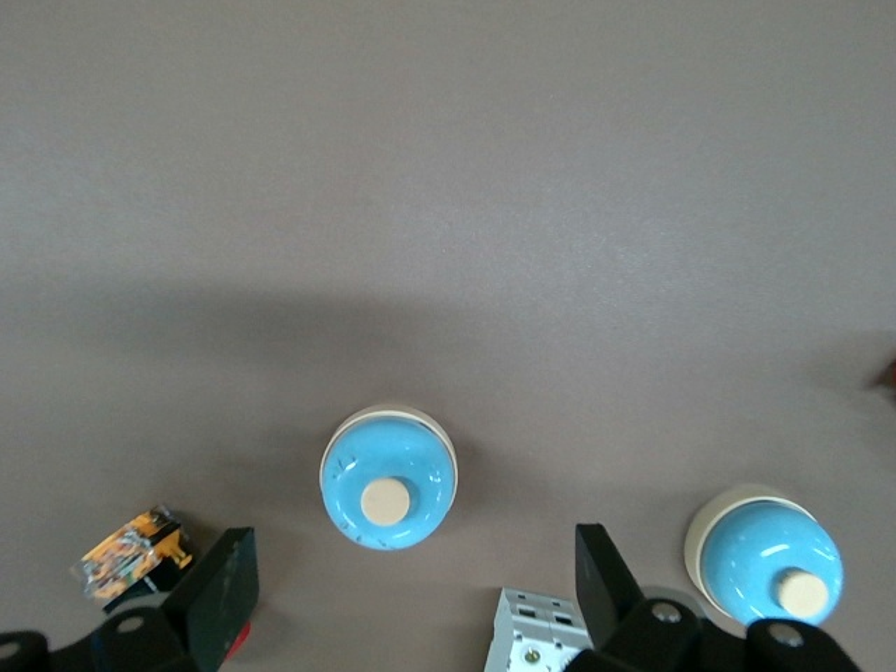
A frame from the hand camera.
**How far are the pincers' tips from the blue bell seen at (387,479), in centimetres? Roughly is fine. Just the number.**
6

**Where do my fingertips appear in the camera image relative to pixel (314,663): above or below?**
Above

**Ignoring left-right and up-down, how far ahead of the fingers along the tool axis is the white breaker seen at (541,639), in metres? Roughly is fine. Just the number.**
0.06

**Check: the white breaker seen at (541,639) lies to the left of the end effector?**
No

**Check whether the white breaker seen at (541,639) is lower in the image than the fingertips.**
Yes

